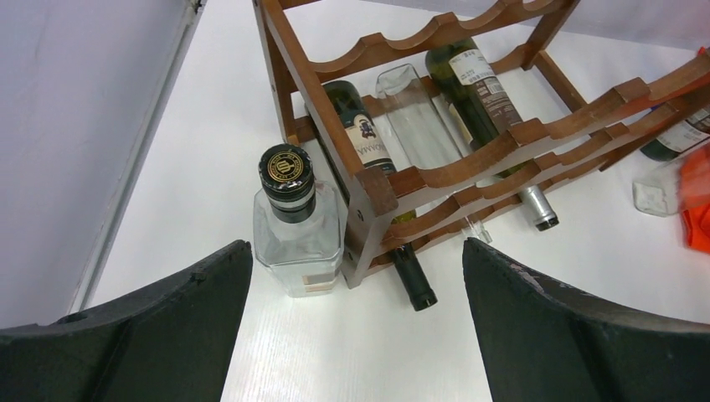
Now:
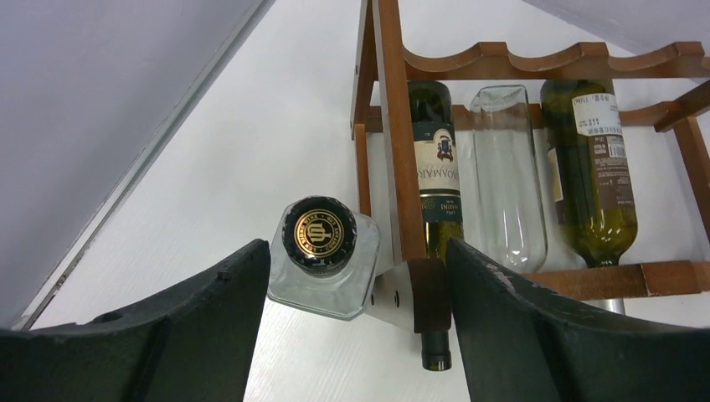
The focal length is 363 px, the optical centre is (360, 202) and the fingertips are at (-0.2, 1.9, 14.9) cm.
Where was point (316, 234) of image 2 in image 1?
[283, 168]
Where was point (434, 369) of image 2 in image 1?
[423, 308]
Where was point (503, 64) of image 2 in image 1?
[385, 48]
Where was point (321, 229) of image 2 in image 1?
[285, 163]
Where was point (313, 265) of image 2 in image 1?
[287, 188]
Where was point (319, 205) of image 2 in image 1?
[280, 149]
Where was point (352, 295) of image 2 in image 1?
[329, 238]
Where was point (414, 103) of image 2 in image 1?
[333, 101]
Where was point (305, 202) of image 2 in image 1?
[269, 151]
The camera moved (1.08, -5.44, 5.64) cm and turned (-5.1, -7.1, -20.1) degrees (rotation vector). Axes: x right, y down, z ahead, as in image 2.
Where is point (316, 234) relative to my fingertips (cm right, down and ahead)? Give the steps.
In image 1: (283, 168)
Lens distortion: small
With the camera's turn undone = (283, 168) rotated by (5.1, 7.1, 20.1) degrees = (349, 120)
Parallax in y = 120 - 234 = -114 px
Pixels from centre = 120 - 202 = -82 px
Depth = (focal length * move down - pixels from centre * move ahead) / parallax = (363 * (-5.44) - (-82) * 5.64) / (-114) = (-1974.72 - (-462.48)) / (-114) = -1512.24 / (-114) = 13.3 cm
Right of the camera = (x - centre x) * depth / focal length = (316 - 360) * 13.3 / 363 = -1.6 cm
Down from the camera = (y - centre y) * depth / focal length = (234 - 202) * 13.3 / 363 = 1.2 cm
From the fingertips = (right, down, depth) - fingertips = (-1.6, 1.2, 13.3) - (-0.2, 1.9, 14.9) = (-1.4, -0.7, -1.6) cm
Between the fingers? maybe
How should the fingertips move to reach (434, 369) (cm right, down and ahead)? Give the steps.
In image 1: (423, 308)
Lens distortion: small
With the camera's turn undone = (423, 308) rotated by (5.1, 7.1, 20.1) degrees = (432, 299)
Parallax in y = 299 - 369 = -70 px
Pixels from centre = 299 - 202 = 97 px
Depth = (focal length * move down - pixels from centre * move ahead) / parallax = (363 * (-5.44) - 97 * 5.64) / (-70) = (-1974.72 - 547.08) / (-70) = -2521.8 / (-70) = 36.0 cm
Right of the camera: about 7.3 cm
Down from the camera: about 16.8 cm
From the fingertips = (right, down, depth) - fingertips = (7.3, 16.8, 36.0) - (-0.2, 1.9, 14.9) = (7.5, 14.9, 21.1) cm
Between the fingers? no
